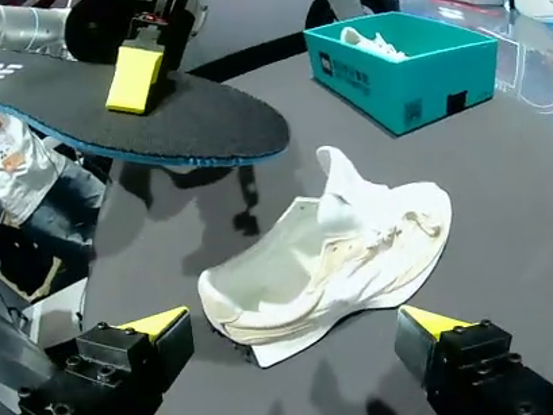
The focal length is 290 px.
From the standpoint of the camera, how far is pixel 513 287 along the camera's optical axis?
0.758 feet

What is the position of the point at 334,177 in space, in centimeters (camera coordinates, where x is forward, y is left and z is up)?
(19.8, -4.1, 2.1)

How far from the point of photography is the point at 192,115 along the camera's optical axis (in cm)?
14.5

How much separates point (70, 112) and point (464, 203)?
1.375ft

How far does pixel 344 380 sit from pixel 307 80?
712 millimetres

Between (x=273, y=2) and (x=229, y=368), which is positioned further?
(x=273, y=2)

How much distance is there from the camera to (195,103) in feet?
0.51

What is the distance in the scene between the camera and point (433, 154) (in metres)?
0.41

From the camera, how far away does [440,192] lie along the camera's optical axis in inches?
11.27

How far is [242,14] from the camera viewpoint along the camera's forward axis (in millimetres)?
2133

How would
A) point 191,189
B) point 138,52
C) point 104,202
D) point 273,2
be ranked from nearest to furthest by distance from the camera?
point 138,52, point 191,189, point 104,202, point 273,2

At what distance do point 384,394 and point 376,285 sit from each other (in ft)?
0.36

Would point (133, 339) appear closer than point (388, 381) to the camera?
Yes

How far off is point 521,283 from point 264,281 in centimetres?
29.0

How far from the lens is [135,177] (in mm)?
627

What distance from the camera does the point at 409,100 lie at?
41.8 centimetres

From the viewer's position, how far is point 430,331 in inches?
3.18

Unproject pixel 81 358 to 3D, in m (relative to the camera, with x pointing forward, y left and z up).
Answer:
(0.060, 0.057, -0.043)

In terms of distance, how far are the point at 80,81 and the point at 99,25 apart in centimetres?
7.7

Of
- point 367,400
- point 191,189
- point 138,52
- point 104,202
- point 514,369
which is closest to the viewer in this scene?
point 514,369

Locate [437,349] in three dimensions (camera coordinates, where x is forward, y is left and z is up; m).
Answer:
(0.073, -0.051, -0.046)

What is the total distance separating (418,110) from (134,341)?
50.9 cm

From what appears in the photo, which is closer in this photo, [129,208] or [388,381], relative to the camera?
[388,381]
